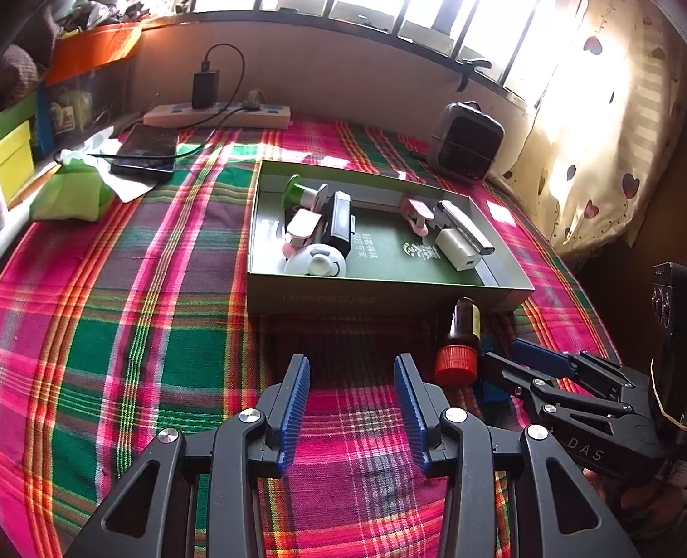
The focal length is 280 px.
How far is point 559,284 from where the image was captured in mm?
317

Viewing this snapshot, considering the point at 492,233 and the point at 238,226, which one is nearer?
the point at 238,226

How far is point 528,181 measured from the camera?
0.574 metres

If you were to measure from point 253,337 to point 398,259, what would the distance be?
141 millimetres

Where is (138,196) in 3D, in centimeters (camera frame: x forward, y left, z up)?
(19.9, 18.8, 7.8)

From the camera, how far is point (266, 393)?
89 mm

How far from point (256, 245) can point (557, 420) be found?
0.224 meters

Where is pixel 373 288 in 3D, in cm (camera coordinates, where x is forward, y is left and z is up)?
(17.0, -1.8, -0.6)

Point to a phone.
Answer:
(146, 150)

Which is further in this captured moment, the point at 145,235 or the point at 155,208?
the point at 155,208

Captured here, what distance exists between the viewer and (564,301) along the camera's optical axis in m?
0.291

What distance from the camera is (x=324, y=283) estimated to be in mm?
158

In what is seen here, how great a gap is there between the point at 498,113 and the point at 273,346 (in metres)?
0.709

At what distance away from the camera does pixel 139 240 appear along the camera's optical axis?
0.183 m

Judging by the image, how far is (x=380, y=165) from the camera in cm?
39.5

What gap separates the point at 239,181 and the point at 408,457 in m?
0.282

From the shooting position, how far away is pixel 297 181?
237 millimetres

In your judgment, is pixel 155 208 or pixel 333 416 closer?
pixel 333 416
